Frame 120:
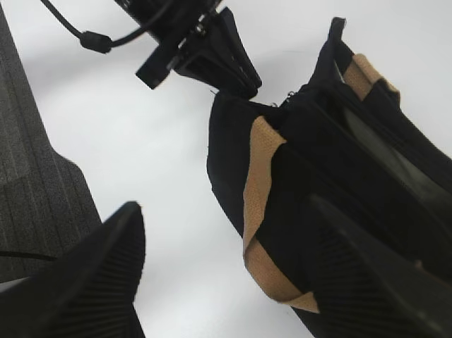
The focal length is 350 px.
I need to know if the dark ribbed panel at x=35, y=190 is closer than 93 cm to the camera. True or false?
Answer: false
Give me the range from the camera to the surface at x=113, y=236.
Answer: 9.2 cm
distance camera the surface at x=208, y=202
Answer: 41.0 cm
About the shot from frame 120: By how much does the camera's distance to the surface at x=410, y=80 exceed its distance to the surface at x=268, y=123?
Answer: 21.1 cm
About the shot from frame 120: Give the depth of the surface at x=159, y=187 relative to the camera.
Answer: 42.6 cm
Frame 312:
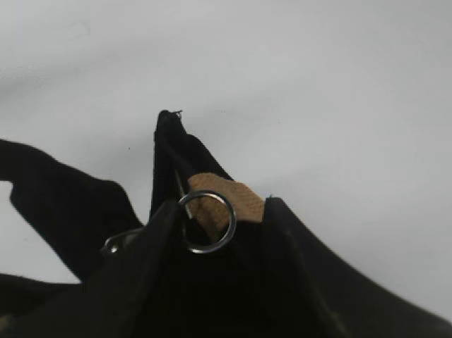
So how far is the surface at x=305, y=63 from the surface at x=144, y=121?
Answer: 20.0 cm
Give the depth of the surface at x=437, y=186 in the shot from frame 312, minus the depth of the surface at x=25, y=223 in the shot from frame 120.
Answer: -97.9 cm
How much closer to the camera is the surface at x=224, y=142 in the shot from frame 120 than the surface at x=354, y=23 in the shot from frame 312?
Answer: 16.6 cm
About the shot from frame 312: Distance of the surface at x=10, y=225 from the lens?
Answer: 33.0 cm
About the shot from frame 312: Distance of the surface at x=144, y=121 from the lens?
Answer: 38.0 cm
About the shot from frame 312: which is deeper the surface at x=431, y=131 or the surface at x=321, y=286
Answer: the surface at x=431, y=131
